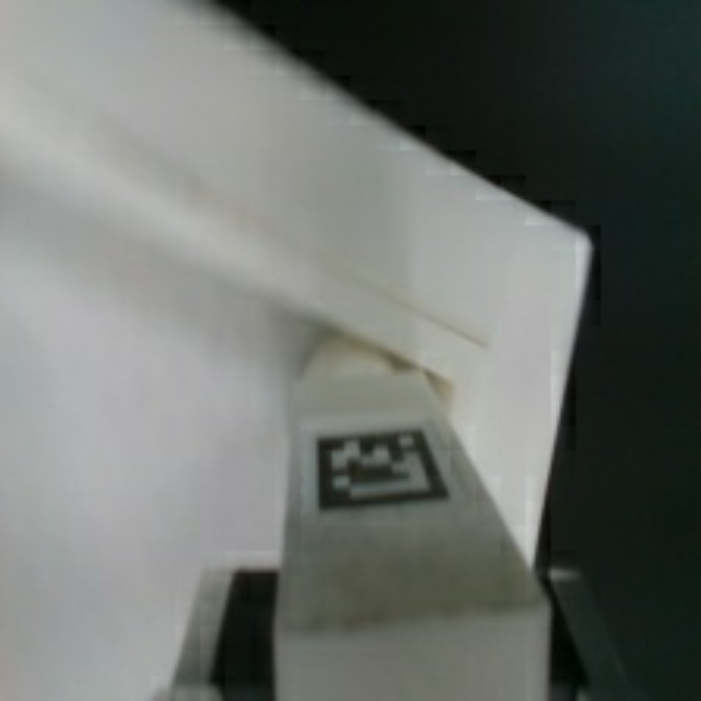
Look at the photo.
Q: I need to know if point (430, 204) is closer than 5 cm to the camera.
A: No
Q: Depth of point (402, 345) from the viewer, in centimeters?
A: 11.8 cm
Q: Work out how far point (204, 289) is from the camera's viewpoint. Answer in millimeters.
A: 136 mm
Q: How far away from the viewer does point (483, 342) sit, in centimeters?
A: 11.9 cm
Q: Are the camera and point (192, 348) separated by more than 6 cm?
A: Yes
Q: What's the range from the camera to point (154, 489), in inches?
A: 5.5 in
